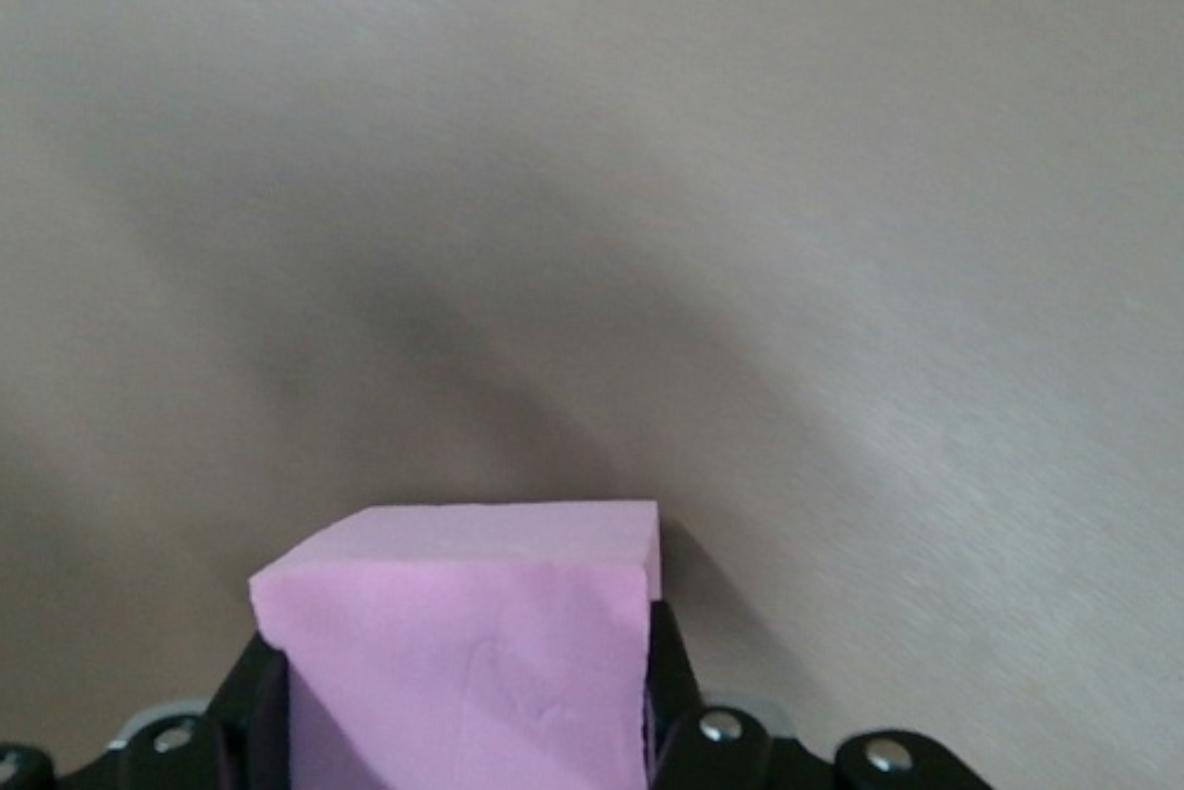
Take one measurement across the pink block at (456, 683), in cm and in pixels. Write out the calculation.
Physical size ~ 5.1 cm
Edges: (297, 683), (642, 683)
Apparent size = 642 - 297 = 345 px
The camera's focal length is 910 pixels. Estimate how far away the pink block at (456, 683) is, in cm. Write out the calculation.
Depth = focal length * physical size / apparent size = 910 * 5.1 / 345 = 13.5 cm
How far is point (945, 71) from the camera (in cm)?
18.7
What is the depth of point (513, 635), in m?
0.129
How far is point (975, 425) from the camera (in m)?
0.182
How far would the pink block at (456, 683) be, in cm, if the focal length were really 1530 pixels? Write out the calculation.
Depth = focal length * physical size / apparent size = 1530 * 5.1 / 345 = 22.6 cm
